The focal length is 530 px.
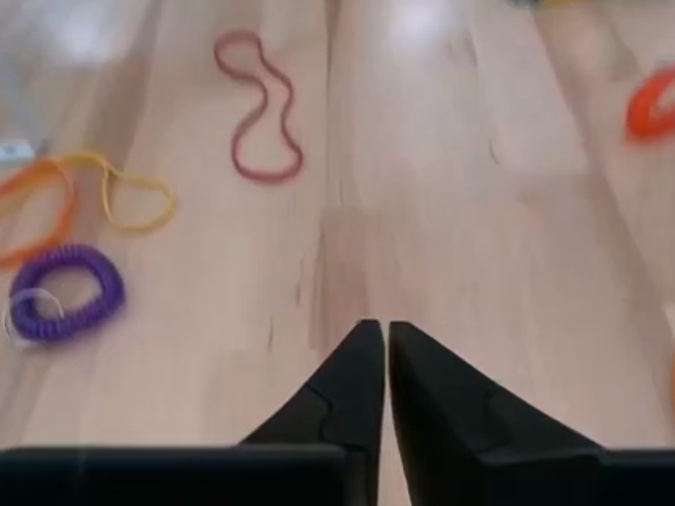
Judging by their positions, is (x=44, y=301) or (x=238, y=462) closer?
(x=238, y=462)

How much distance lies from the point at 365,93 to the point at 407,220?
0.335 feet

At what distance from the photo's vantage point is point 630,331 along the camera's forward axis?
20.6 centimetres

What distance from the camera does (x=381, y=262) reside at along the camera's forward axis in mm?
236

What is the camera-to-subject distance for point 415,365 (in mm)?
83

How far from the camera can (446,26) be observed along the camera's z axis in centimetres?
35.0

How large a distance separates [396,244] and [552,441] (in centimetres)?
18.5

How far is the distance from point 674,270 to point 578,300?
0.148 feet

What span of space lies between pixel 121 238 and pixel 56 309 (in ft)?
0.147

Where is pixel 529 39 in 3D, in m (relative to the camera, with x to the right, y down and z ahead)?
(0.122, -0.135, 0.333)

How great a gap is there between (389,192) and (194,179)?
103 millimetres

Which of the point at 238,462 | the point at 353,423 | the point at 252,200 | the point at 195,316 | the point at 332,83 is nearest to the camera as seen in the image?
the point at 238,462

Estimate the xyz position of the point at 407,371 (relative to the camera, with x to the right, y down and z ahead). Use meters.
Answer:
(0.011, 0.019, 0.085)

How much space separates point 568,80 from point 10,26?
0.401 metres

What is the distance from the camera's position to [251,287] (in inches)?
9.21

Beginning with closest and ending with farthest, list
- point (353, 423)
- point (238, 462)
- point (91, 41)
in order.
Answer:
point (238, 462) → point (353, 423) → point (91, 41)

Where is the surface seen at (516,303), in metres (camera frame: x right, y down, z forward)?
(0.074, 0.021, 0.218)

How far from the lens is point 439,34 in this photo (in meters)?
0.344

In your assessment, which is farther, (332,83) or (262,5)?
(262,5)

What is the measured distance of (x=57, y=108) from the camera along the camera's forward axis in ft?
1.085

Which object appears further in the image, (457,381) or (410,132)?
(410,132)

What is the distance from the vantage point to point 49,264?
0.804ft

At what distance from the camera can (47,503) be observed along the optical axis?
35 mm
